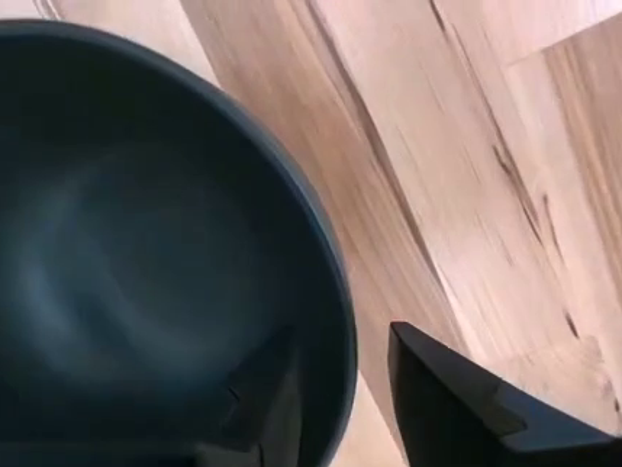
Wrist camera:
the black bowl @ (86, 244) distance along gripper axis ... 6 cm.
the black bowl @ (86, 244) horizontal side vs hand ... Left.
